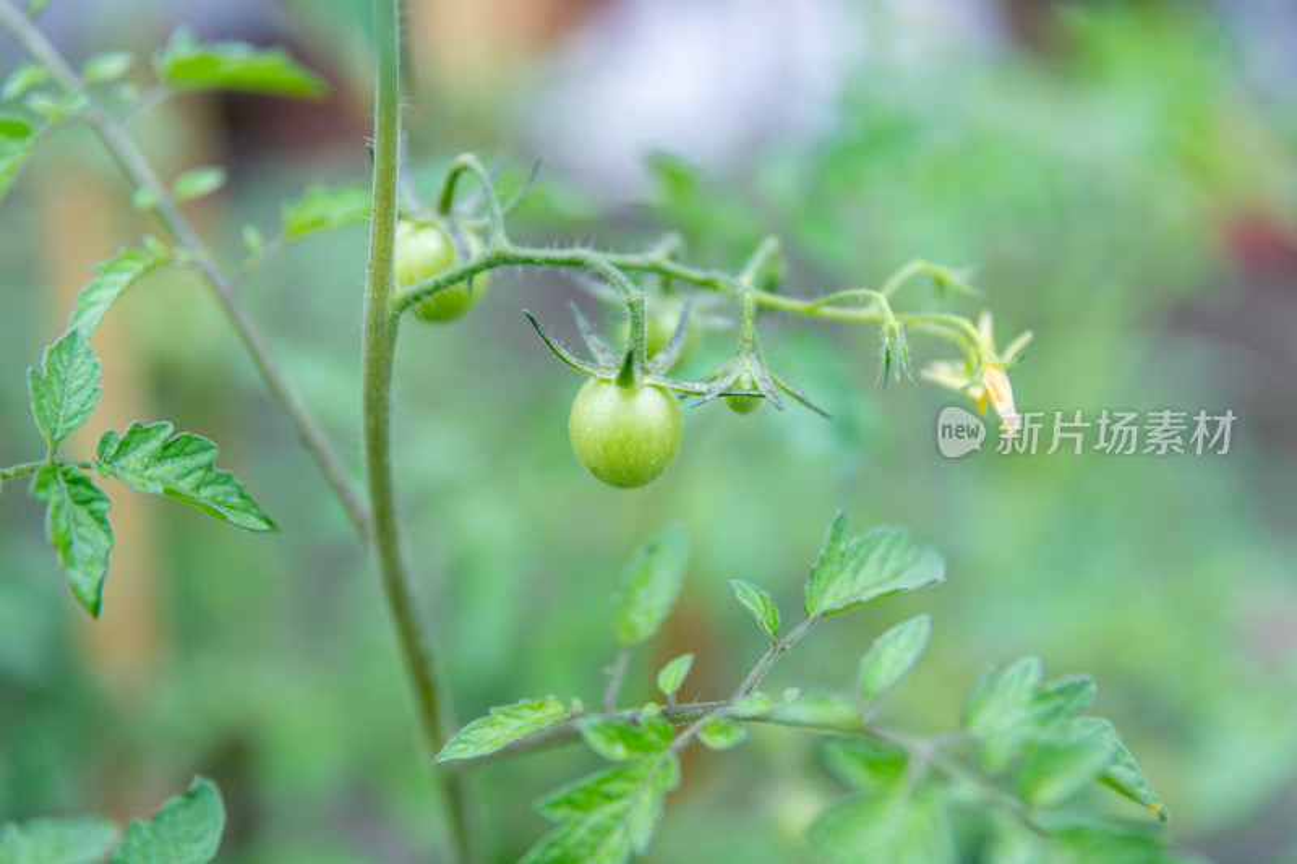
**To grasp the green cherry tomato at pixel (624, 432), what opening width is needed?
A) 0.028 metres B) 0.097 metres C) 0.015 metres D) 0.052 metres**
C) 0.015 metres

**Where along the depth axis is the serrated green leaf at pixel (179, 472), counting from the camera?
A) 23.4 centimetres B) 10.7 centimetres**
A) 23.4 centimetres

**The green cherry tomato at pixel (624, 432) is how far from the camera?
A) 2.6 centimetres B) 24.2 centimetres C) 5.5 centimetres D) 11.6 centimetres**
B) 24.2 centimetres

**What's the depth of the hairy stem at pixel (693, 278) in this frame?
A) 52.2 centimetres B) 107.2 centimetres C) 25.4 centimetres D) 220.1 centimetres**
C) 25.4 centimetres

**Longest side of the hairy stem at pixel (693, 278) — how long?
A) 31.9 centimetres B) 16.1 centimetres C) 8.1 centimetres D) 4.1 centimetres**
C) 8.1 centimetres

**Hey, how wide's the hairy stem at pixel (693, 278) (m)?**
0.002 metres.

